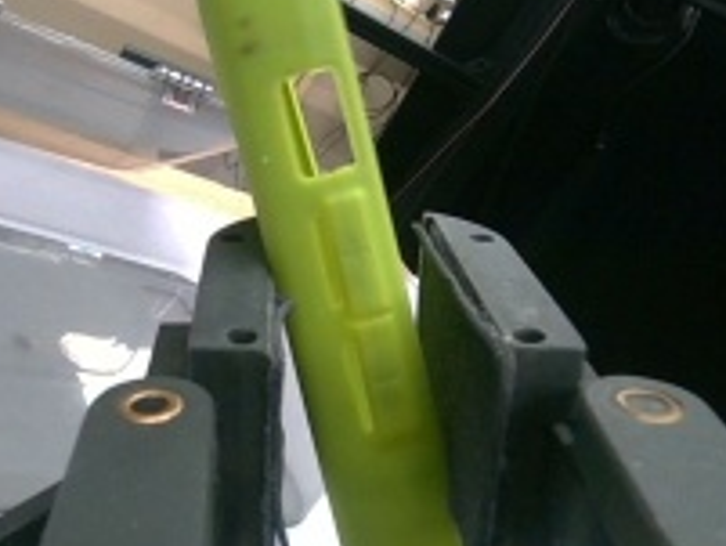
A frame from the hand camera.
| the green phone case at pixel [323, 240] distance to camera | 9.1 centimetres |
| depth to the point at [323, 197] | 9.1 centimetres |
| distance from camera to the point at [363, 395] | 9.4 centimetres |
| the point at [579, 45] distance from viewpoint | 146.0 centimetres |
